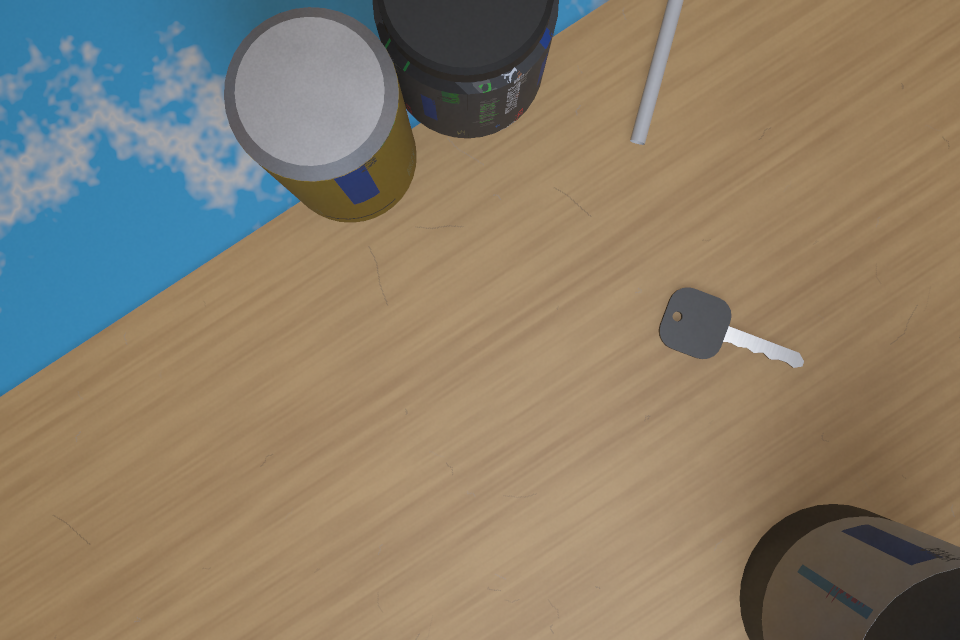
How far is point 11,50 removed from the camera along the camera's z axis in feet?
1.711

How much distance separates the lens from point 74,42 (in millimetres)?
522

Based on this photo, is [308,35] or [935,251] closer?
[308,35]

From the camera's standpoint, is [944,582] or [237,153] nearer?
[944,582]

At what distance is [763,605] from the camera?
1.559 ft

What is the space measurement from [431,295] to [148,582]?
162 mm

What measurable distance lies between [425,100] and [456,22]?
5.2 cm

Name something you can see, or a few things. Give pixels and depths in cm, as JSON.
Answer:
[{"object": "can", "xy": [323, 112], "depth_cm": 38.5}]

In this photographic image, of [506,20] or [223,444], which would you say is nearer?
[506,20]

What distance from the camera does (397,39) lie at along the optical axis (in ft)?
1.335

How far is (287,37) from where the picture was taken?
38.6 centimetres

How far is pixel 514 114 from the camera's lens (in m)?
0.495

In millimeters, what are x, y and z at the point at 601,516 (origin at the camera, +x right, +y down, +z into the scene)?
(49, 79, 516)

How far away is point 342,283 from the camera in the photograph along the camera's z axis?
518mm

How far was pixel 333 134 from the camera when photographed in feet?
1.263

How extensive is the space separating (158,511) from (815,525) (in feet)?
0.844

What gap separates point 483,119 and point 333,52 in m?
0.101

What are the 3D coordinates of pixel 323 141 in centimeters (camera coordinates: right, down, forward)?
(-4.7, -5.4, 38.5)
